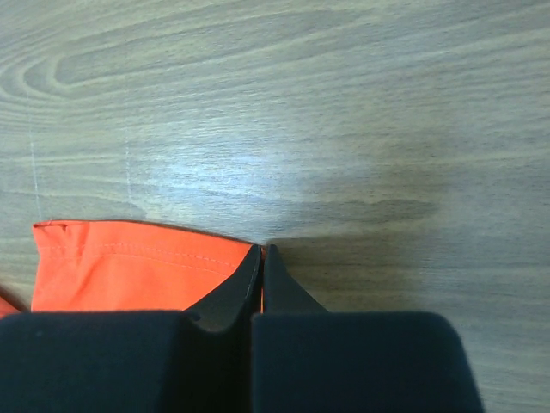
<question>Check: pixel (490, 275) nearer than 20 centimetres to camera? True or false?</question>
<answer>true</answer>
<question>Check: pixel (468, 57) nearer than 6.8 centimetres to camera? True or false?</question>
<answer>false</answer>
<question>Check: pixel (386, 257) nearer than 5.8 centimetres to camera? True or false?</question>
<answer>false</answer>
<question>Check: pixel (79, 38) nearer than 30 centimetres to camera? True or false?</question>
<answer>true</answer>
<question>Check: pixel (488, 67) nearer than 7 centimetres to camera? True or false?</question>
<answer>false</answer>
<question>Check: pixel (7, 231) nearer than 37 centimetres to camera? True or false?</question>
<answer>true</answer>
